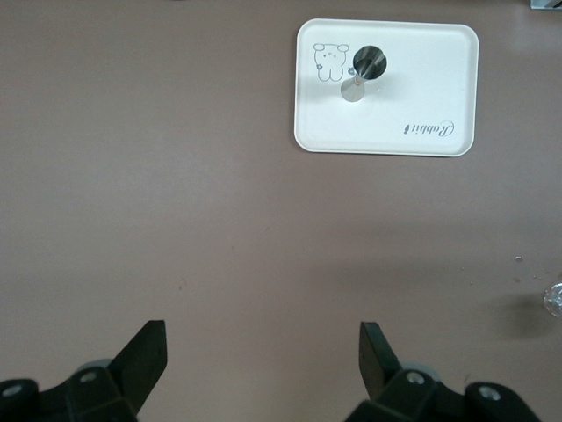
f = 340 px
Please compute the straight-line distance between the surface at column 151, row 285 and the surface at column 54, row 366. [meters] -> about 0.23 m
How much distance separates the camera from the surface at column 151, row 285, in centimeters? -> about 59 cm
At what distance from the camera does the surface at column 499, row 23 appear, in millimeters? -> about 579 mm
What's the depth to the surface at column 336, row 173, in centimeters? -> about 59 cm
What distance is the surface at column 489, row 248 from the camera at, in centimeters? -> about 60 cm
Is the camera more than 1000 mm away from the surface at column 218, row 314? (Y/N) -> N
